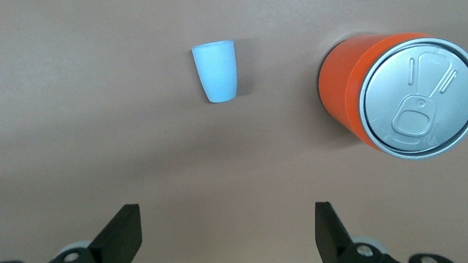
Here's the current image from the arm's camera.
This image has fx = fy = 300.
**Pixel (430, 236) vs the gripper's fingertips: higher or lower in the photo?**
Lower

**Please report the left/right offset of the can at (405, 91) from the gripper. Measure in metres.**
0.221 metres to the right

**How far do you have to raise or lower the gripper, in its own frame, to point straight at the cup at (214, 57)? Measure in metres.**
0.090 metres up

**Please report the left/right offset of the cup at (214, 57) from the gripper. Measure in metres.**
0.044 metres to the left

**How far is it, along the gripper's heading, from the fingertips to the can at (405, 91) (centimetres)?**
23.2 centimetres

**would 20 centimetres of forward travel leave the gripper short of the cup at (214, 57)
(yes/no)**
Yes

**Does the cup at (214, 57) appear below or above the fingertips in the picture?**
Above

